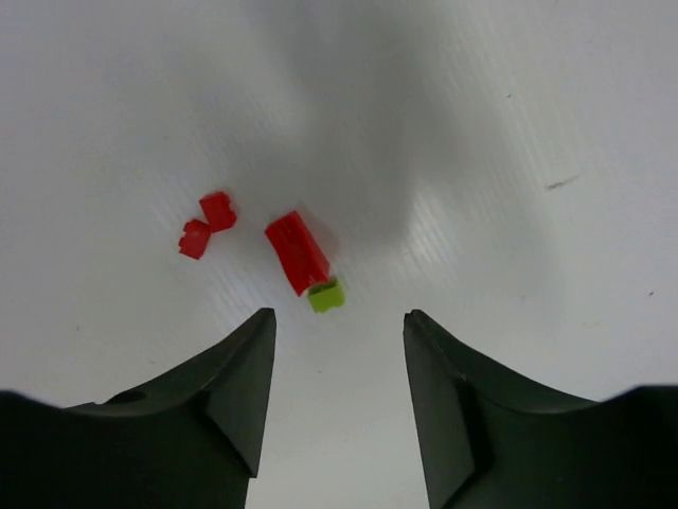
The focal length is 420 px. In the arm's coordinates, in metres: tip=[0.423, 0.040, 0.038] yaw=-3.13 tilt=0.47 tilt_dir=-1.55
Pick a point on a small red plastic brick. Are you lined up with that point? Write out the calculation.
Small red plastic brick: pixel (304, 262)
Spot straight below the gripper: (340, 261)
Offset right in the image ≈ -0.016 m
Offset up in the image ≈ 0.003 m
Image right, in the arm's axes = (cos(yaw), sin(yaw)) = (cos(-3.13), sin(-3.13)) = (-1.000, -0.012)
Image up, in the arm's axes = (-sin(yaw), cos(yaw)) = (0.012, -1.000)
Move = offset right × image right + offset up × image up = -0.016 × (-1.000, -0.012) + 0.003 × (0.012, -1.000) = (0.016, -0.003) m
New position = tip + move = (0.423, 0.040) + (0.016, -0.003) = (0.439, 0.037) m
Length of the move = √(0.016² + (-0.003)²) = 0.016 m
Lined up (within 0.02 m)? 0.016 < 0.02, so yes
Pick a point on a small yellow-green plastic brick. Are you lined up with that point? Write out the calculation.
Small yellow-green plastic brick: pixel (325, 297)
Spot straight below the gripper: (340, 261)
Offset right in the image ≈ -0.006 m
Offset up in the image ≈ -0.016 m
Image right, in the arm's axes = (cos(yaw), sin(yaw)) = (cos(-3.13), sin(-3.13)) = (-1.000, -0.012)
Image up, in the arm's axes = (-sin(yaw), cos(yaw)) = (0.012, -1.000)
Move = offset right × image right + offset up × image up = -0.006 × (-1.000, -0.012) + (-0.016) × (0.012, -1.000) = (0.006, 0.016) m
New position = tip + move = (0.423, 0.040) + (0.006, 0.016) = (0.429, 0.056) m
Length of the move = √(0.006² + 0.016²) = 0.017 m
Lined up (within 0.02 m)? 0.017 < 0.02, so yes
